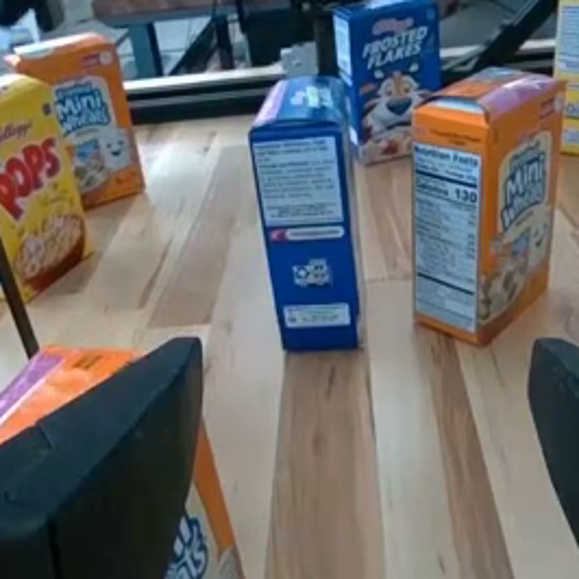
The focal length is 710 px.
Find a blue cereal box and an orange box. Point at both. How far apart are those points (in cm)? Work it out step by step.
Blue cereal box: at (386, 27), depth ≈ 53.9 cm
Orange box: at (72, 62), depth ≈ 52.1 cm
Offset across the image ≈ 23.6 cm
Depth offset = 53.9 - 52.1 = 1.8 cm
Distance = √(offset across the image² + depth offset²) = √(23.6² + 1.8²) = 23.7 cm
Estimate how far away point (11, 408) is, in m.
0.160
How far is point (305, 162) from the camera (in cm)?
31.8
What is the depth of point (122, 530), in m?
0.074
